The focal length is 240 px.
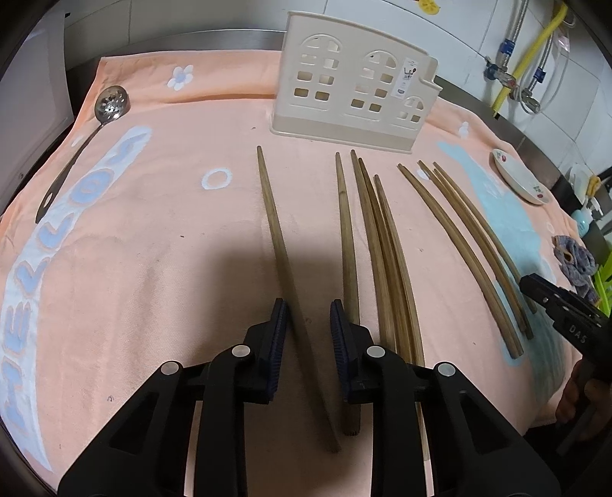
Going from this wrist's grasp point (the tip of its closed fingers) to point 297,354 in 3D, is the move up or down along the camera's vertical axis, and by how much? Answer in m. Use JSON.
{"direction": "down", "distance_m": 0.021}

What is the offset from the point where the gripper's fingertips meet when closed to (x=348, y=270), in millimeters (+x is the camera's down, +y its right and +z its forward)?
(-20, 26, 20)

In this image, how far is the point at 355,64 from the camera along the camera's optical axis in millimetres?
177

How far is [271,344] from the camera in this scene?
79 millimetres

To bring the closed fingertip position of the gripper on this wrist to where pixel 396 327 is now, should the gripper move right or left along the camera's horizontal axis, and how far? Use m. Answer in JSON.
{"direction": "right", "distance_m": 0.054}

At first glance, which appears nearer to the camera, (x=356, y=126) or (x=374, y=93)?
(x=374, y=93)

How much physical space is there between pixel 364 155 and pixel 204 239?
7.77 inches

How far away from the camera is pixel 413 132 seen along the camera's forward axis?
0.258 metres

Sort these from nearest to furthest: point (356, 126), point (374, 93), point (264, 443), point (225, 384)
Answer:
point (225, 384) < point (264, 443) < point (374, 93) < point (356, 126)

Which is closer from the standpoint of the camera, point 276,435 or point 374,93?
point 276,435

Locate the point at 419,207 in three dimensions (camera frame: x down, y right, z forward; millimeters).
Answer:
(-39, 109, 212)

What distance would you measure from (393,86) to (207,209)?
22.5 cm

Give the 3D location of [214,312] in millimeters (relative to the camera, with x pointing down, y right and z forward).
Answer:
(35, -51, 117)

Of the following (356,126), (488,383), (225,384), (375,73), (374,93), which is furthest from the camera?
(356,126)

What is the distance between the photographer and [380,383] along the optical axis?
0.204 ft

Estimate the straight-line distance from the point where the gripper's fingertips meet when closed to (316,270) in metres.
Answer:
0.026

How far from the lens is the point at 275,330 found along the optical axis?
89 millimetres

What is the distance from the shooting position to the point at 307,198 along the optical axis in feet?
0.604

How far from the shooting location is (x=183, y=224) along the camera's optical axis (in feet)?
0.479

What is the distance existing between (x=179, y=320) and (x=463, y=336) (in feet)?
0.609

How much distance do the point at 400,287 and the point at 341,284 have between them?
0.140 feet

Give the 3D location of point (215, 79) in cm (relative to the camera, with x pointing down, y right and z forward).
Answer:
(-25.2, -14.0, 26.7)

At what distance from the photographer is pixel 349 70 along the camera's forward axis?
0.184 m

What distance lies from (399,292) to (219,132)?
0.778ft

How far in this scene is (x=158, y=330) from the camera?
10.2 cm

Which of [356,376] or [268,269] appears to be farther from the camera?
[268,269]

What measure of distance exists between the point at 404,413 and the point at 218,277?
116mm
